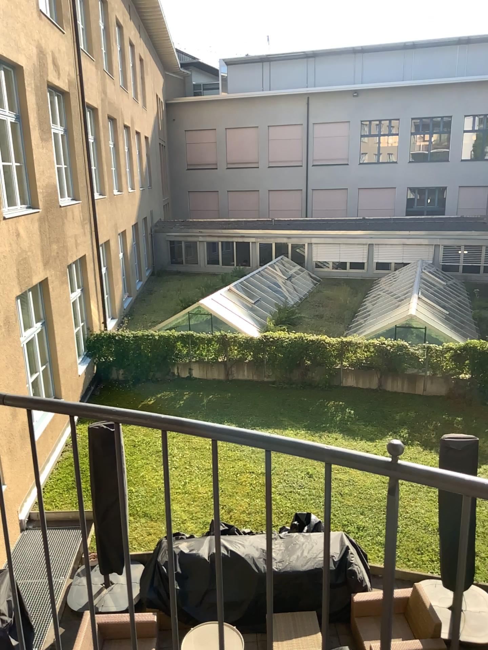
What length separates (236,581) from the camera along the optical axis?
4.02 ft

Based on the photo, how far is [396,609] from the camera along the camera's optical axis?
1.06 metres

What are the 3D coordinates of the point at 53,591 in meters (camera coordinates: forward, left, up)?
(1.44, 0.51, -0.72)

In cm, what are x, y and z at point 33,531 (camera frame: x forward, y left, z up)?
(148, 58, -57)

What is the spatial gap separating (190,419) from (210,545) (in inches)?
12.0

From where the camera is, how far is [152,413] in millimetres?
1279

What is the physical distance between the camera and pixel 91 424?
129cm

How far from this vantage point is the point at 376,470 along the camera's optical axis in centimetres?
102

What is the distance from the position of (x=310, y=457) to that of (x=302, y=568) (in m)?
0.28

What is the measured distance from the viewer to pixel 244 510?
1.22 meters

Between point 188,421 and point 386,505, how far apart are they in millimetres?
441

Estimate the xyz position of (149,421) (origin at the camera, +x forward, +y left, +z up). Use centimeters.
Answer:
(122, 21, -22)

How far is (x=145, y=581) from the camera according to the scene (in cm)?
133

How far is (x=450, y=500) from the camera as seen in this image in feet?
3.09

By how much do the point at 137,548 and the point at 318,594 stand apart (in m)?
0.47

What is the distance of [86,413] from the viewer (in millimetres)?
1285
